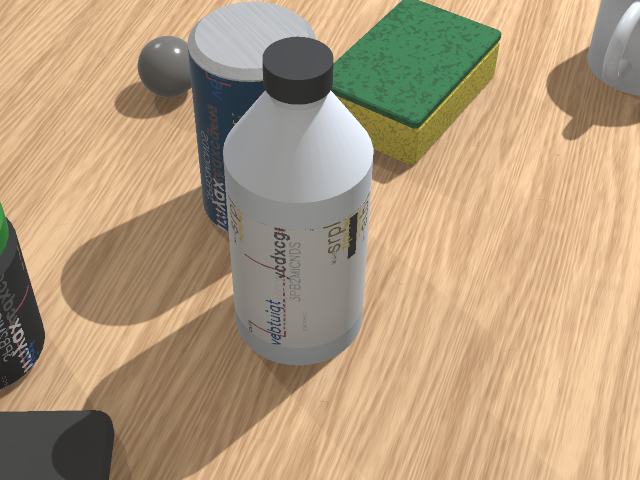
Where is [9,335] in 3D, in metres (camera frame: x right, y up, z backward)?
(-0.150, -0.046, -0.495)

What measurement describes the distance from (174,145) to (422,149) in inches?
6.14

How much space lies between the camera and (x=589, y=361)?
538mm

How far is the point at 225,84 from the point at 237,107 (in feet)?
0.05

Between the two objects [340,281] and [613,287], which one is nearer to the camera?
[340,281]

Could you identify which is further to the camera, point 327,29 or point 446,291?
point 327,29

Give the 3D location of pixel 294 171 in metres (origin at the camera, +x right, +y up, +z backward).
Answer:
(-0.011, 0.030, -0.443)

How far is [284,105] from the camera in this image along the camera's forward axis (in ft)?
1.43

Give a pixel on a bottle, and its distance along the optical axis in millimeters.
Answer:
[298,210], 450 millimeters

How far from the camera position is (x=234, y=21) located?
1.748 ft

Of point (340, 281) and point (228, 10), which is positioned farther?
point (228, 10)

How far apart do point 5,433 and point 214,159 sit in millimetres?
177

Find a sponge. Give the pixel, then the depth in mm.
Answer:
(414, 76), 641 mm

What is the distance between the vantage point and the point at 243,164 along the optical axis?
453 mm

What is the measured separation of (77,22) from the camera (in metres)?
0.74

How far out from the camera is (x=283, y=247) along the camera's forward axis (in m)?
0.47

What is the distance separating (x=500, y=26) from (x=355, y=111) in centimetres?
16.9

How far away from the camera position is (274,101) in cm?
43.9

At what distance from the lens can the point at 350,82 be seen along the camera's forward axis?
2.088 feet
